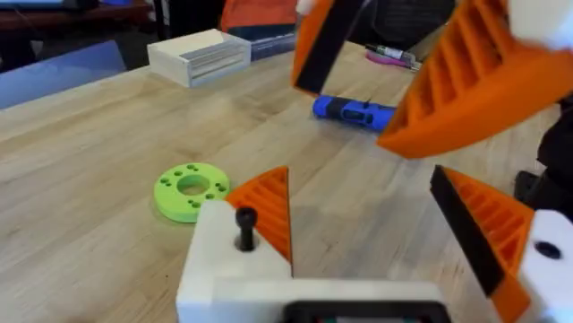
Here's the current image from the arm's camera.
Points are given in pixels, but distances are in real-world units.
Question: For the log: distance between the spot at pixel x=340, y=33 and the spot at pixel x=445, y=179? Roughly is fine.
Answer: 4 inches.

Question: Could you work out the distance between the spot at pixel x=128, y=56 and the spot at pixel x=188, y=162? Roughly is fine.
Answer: 112 inches.

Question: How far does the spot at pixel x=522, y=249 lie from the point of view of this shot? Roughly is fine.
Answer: 5 inches.

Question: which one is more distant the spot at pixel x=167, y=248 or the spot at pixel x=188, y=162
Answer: The spot at pixel x=188, y=162.

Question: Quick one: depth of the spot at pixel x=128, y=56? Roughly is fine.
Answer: 112 inches.

